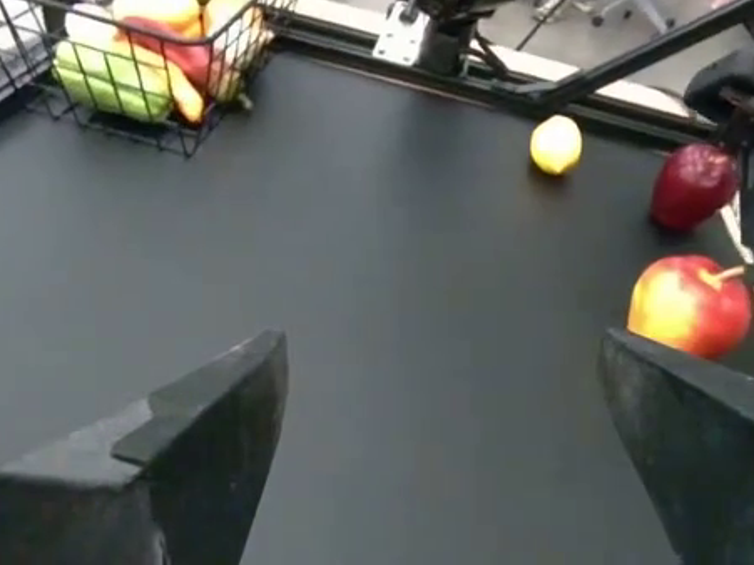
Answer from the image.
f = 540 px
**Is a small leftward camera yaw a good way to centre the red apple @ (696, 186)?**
no

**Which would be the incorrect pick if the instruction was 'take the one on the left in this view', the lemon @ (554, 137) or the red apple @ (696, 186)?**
the red apple

